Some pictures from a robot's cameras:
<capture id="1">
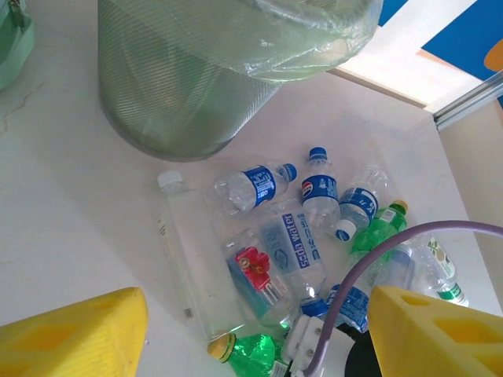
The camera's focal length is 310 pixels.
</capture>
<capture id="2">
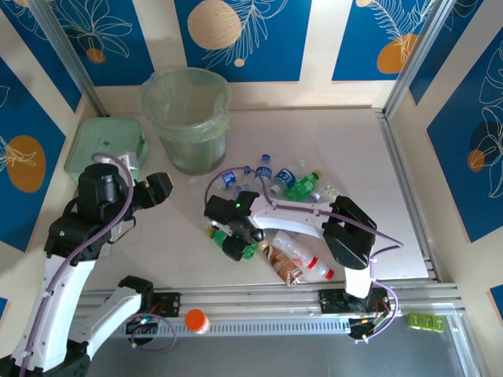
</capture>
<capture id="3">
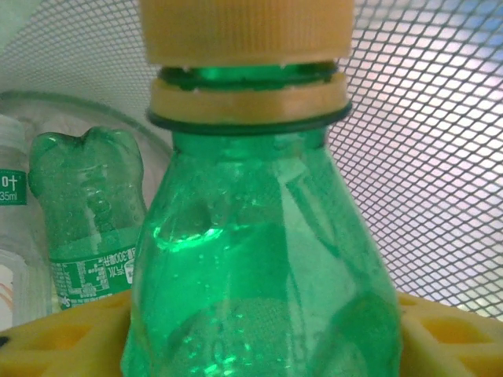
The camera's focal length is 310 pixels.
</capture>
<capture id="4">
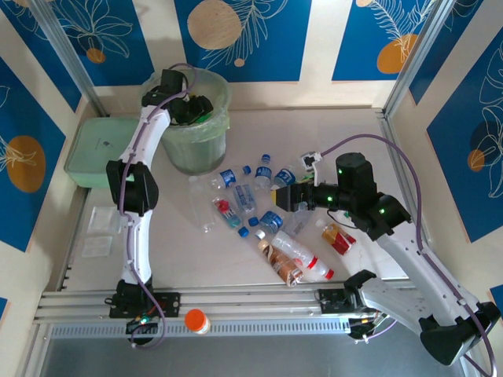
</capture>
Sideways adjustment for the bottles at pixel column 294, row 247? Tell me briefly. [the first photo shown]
Estimate: 2.1 inches to the right.
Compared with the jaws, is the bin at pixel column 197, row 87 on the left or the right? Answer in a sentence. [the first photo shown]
For the bin at pixel column 197, row 87, it's left.
